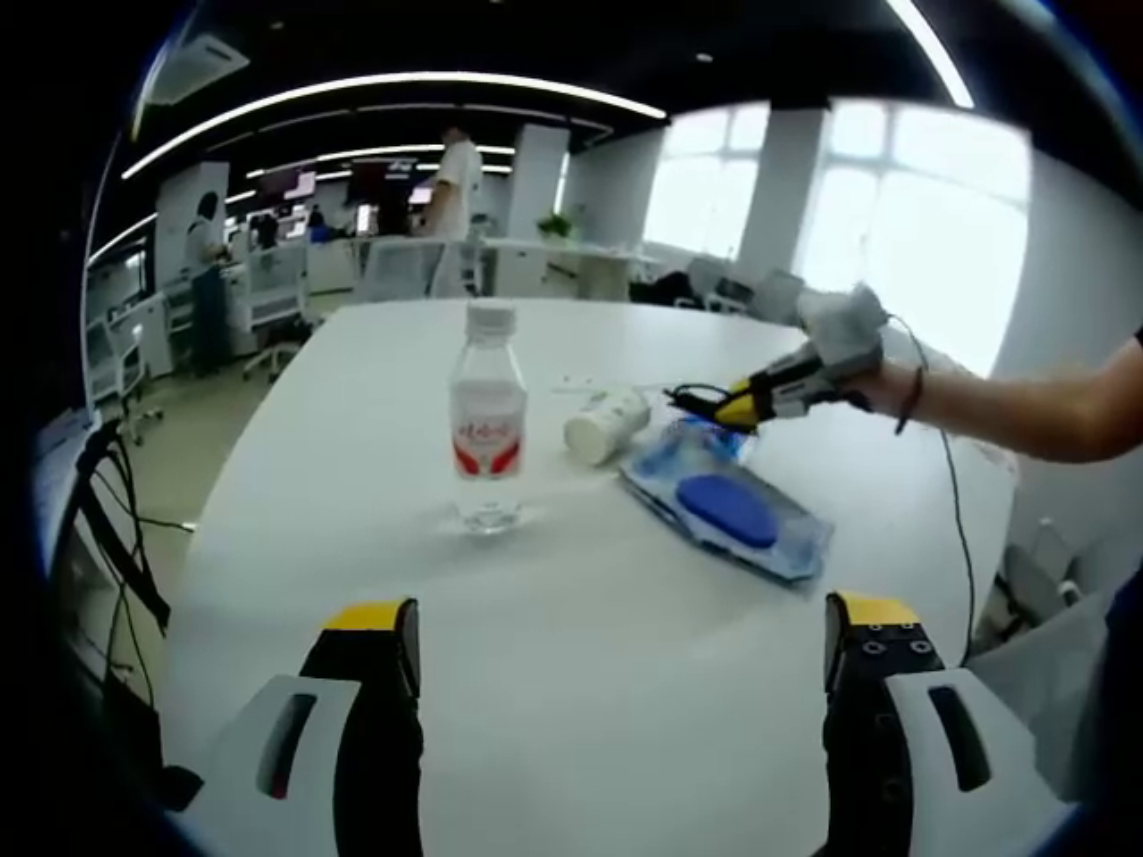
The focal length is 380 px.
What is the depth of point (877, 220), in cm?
177.9
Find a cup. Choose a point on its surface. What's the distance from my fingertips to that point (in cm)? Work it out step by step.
Where the fingertips would meet: at (600, 586), depth ≈ 12.4 cm
Cup: at (604, 425), depth ≈ 37.1 cm
Ahead = object depth − fingertip depth = 37.1 − 12.4 = 24.7 cm
Right of the fingertips ≈ -0.1 cm
Down from the fingertips ≈ -6.4 cm
Straight-line distance = √(ahead² + right² + down²) = √(24.7² + (-0.1)² + (-6.4)²) = 25.5 cm
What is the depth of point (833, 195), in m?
2.03
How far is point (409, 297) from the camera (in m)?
1.44
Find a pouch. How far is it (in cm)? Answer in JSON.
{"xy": [724, 509], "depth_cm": 34.6}
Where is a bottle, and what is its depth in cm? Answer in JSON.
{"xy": [486, 429], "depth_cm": 23.3}
